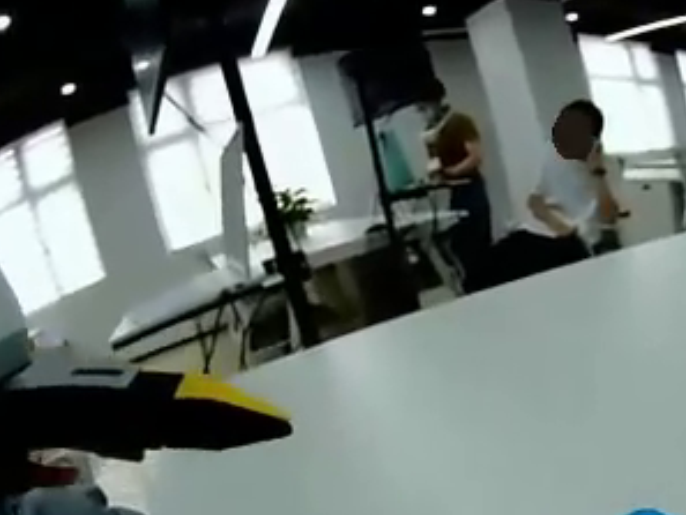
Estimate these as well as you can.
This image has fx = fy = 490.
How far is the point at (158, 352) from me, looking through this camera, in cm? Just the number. 401.2
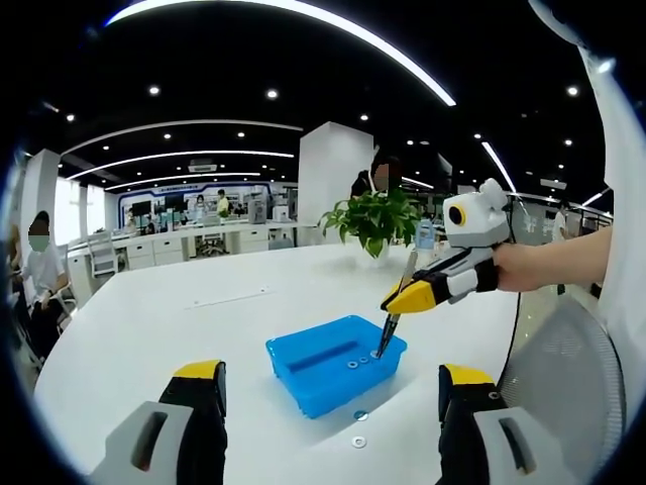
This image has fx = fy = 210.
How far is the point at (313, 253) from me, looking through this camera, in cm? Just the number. 110.2
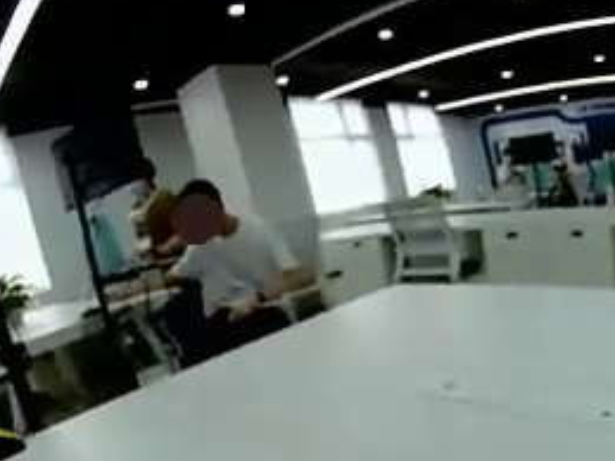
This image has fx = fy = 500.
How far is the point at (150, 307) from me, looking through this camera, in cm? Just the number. 212.6
